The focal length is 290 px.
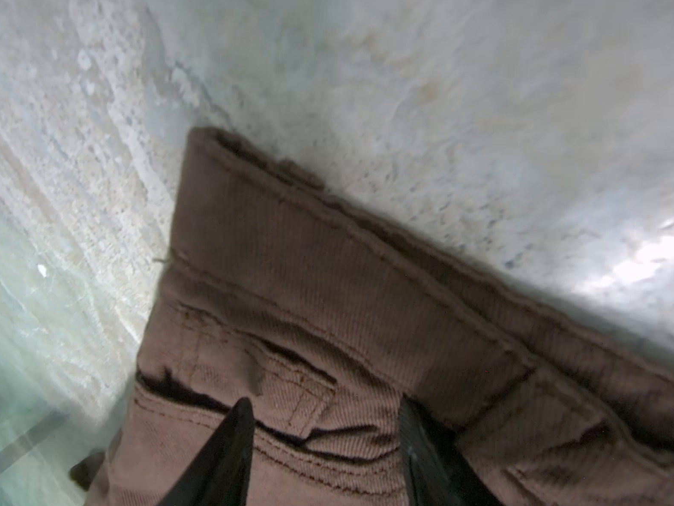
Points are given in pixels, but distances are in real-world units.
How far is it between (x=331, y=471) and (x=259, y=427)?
0.096 ft

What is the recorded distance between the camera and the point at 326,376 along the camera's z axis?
9.0 centimetres

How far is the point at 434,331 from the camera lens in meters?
0.075

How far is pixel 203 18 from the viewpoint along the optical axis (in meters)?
0.074

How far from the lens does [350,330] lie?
8.3cm

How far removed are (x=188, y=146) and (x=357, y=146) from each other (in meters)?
0.053

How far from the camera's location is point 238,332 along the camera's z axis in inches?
3.67

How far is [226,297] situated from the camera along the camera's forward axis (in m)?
0.090

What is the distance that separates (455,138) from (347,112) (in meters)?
0.026

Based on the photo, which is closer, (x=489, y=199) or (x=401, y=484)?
(x=489, y=199)

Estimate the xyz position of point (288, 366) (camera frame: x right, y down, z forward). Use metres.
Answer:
(-0.016, 0.034, 0.091)

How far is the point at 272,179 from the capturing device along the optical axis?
0.077m

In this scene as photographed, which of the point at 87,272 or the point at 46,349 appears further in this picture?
the point at 46,349

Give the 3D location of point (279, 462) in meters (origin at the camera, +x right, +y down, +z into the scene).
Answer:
(-0.022, 0.073, 0.107)

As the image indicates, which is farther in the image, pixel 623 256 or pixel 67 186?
pixel 67 186

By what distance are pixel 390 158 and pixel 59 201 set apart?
150 mm

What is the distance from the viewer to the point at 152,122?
0.092 metres

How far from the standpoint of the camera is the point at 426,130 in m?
0.066

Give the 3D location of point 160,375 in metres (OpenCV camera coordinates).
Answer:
(-0.071, 0.046, 0.113)

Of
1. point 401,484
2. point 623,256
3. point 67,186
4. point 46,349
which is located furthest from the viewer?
point 46,349

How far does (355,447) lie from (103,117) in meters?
0.138

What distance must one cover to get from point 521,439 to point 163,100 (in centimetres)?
13.4

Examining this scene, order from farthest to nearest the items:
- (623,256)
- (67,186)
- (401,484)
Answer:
(67,186) → (401,484) → (623,256)
